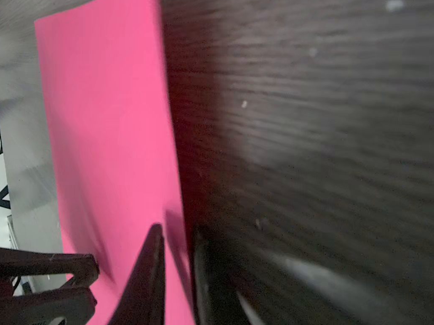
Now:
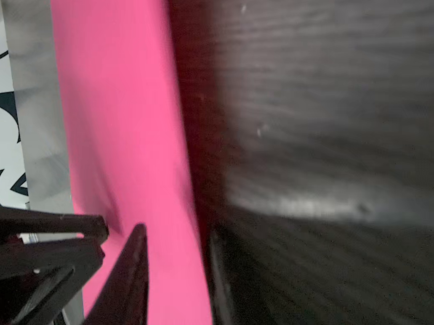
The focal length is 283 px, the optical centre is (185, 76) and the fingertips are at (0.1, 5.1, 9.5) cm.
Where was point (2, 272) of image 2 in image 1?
out of view
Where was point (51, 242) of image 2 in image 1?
[42, 294]
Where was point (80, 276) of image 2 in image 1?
[72, 324]
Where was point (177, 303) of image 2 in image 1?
out of view
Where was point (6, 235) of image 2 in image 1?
out of view
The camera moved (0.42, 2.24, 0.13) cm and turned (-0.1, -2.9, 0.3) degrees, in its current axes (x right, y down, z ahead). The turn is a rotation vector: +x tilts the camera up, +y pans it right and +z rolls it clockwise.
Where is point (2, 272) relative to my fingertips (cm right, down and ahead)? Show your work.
Same point in image 1: out of view, so can't triangulate
Estimated depth ≈ 13.7 cm
Right of the camera ≈ -8.9 cm
Down from the camera ≈ 8.9 cm
Offset = (right, down, depth) − fingertips = (-8.9, 8.9, 13.7) − (0.1, 5.1, 9.5) = (-9.0, 3.8, 4.2) cm
Between the fingers? no
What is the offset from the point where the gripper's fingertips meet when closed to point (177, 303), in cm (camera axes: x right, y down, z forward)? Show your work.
Same point in image 1: out of view, so can't triangulate
Estimated depth ≈ 11.7 cm
Right of the camera ≈ -0.3 cm
Down from the camera ≈ 8.8 cm
Offset = (right, down, depth) − fingertips = (-0.3, 8.8, 11.7) − (0.1, 5.1, 9.5) = (-0.4, 3.7, 2.2) cm
Between the fingers? no
